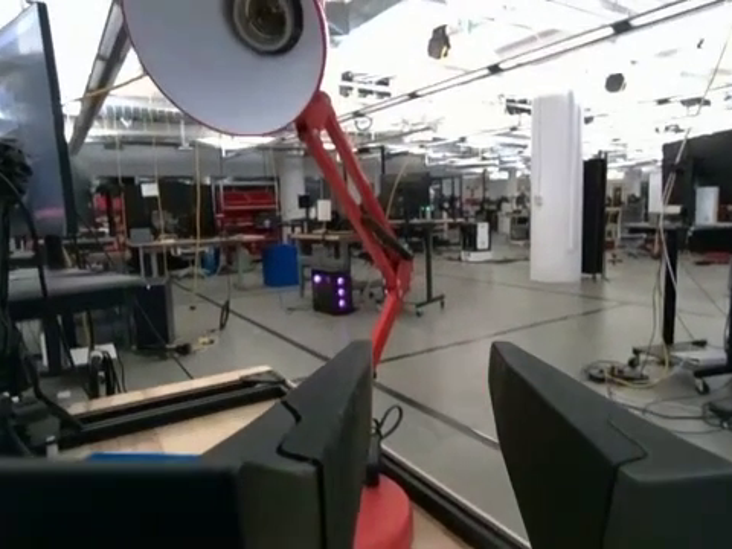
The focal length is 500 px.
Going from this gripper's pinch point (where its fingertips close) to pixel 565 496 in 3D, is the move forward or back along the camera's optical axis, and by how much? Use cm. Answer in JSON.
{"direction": "back", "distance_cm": 3.9}

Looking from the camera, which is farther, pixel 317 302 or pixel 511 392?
pixel 317 302

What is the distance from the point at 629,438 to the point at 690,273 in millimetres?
6372

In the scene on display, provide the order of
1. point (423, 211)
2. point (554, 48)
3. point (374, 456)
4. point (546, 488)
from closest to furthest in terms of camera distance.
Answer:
point (546, 488)
point (374, 456)
point (554, 48)
point (423, 211)

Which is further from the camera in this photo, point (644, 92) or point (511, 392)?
point (644, 92)

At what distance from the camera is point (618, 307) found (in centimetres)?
472.9

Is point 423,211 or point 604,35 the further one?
point 423,211

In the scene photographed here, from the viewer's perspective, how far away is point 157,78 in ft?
1.046

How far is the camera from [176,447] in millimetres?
649

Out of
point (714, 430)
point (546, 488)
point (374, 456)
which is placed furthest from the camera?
point (714, 430)

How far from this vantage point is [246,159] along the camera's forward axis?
5549mm

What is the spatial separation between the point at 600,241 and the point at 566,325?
176.4 centimetres

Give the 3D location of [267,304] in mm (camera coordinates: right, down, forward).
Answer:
(-1032, 314, 5271)

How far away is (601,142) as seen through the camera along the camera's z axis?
18.476 ft

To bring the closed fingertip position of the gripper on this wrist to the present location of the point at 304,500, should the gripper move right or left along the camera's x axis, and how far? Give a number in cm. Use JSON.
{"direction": "left", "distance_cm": 2.1}

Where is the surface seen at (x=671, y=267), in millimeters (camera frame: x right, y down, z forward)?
(1841, -41, 2900)

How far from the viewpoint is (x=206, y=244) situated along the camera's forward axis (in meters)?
5.279

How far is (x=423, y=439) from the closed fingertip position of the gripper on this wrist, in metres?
2.481

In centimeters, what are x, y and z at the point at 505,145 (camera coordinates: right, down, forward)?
(172.6, -159.2, 606.4)

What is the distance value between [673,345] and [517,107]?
3.524m

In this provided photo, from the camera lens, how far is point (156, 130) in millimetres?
5073

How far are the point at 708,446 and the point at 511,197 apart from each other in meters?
4.368

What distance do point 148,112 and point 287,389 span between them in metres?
5.007

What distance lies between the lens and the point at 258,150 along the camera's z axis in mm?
5584

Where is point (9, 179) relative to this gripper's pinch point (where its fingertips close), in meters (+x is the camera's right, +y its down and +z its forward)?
(-0.465, -0.140, 0.532)

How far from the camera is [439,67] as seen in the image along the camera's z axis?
5630 millimetres

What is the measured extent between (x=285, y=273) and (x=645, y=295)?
3.981m
